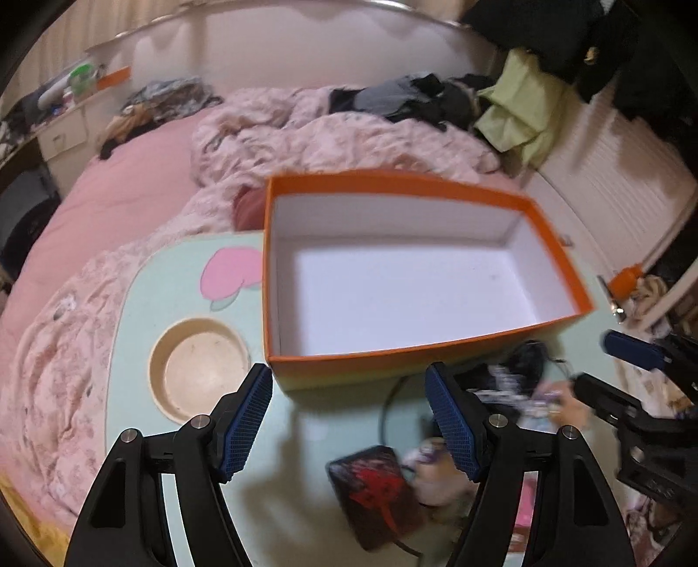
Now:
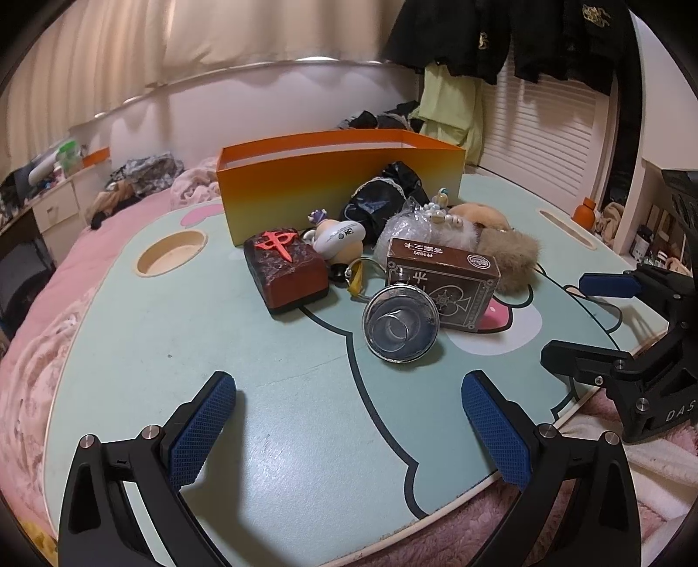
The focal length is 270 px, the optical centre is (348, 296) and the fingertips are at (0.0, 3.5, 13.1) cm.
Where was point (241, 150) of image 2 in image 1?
[300, 182]
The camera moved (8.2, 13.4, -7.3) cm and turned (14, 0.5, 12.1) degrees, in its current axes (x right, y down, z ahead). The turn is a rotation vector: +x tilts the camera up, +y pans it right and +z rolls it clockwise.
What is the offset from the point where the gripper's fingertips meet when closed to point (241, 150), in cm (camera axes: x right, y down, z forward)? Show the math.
In image 1: (300, 182)
Lens distortion: too large to triangulate
Depth by eye ≈ 25.7 cm
Right of the camera ≈ -12.2 cm
Down from the camera ≈ -16.7 cm
From the fingertips = (right, down, depth) - fingertips = (-12.2, -16.7, 25.7) - (0.0, 3.5, 13.1) = (-12.2, -20.2, 12.6) cm
If I closed now, would that point be between the fingertips? no
